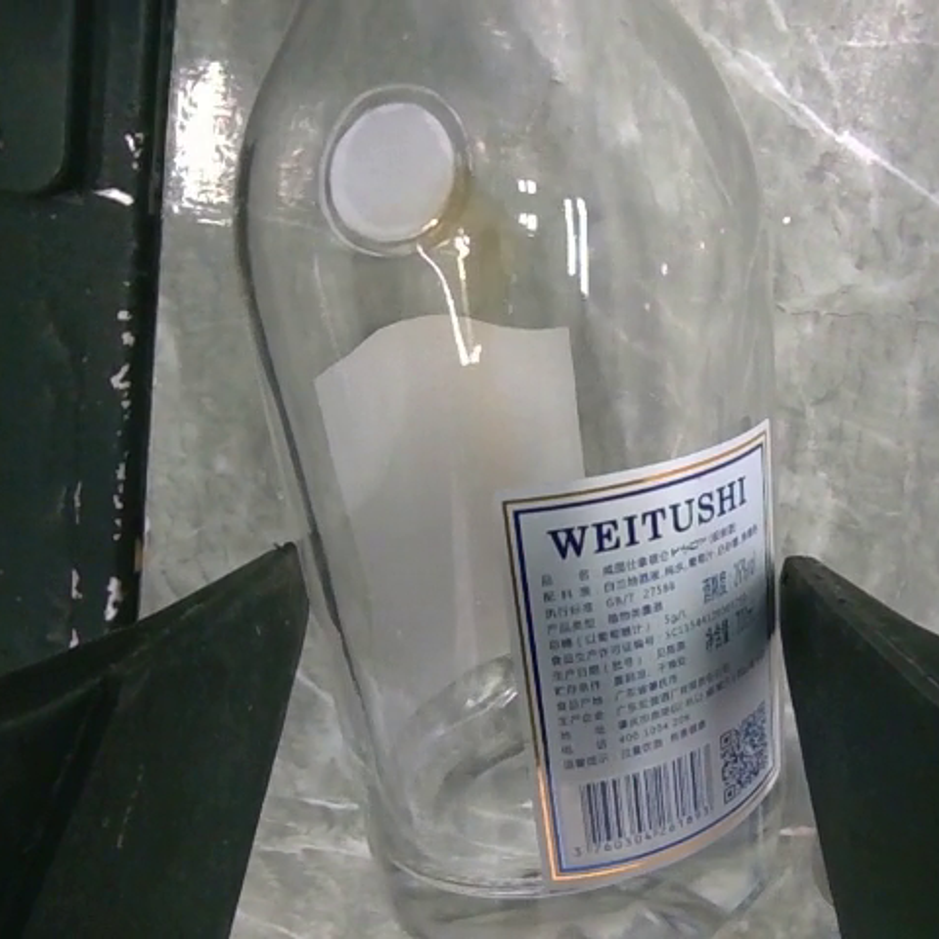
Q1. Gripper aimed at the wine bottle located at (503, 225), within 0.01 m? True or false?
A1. False

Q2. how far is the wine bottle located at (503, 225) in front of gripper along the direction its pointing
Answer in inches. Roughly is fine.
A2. 3 in forward.

